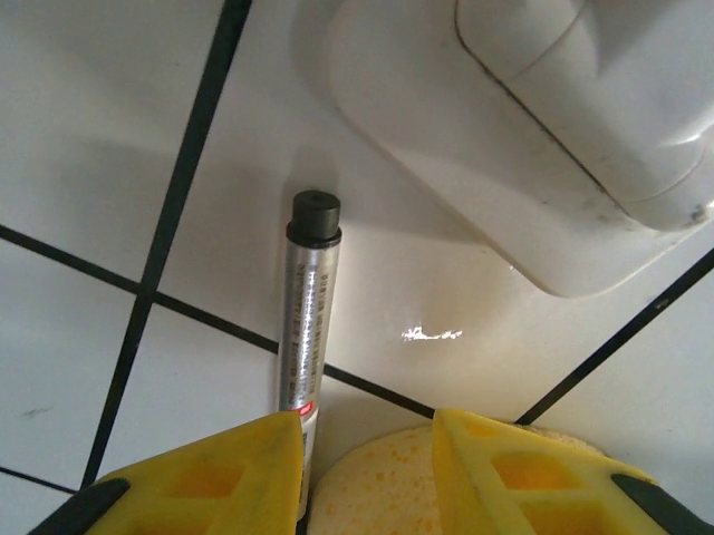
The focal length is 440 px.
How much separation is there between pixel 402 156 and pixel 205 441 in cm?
5.9

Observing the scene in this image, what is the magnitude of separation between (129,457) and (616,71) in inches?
6.16

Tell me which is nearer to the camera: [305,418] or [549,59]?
[549,59]

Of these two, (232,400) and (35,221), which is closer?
(35,221)

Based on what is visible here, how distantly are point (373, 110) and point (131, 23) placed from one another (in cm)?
4.3

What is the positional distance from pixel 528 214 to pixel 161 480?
0.227 feet

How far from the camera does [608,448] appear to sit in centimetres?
12.0

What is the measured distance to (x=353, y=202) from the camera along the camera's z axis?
0.281ft

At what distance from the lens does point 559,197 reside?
0.221 ft

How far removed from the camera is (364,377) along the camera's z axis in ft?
0.365

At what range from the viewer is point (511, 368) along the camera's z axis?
0.348 feet

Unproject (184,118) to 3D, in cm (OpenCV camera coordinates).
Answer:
(-3.1, -2.8, 7.9)

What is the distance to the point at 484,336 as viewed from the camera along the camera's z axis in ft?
0.333

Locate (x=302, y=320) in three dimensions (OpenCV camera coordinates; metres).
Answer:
(-0.011, 0.010, 0.091)

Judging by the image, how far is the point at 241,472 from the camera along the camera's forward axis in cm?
6.8

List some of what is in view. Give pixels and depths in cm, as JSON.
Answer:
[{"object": "black cap", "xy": [316, 216], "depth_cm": 7.9}]

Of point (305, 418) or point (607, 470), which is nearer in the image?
point (607, 470)

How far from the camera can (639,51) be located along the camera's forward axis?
4.7cm
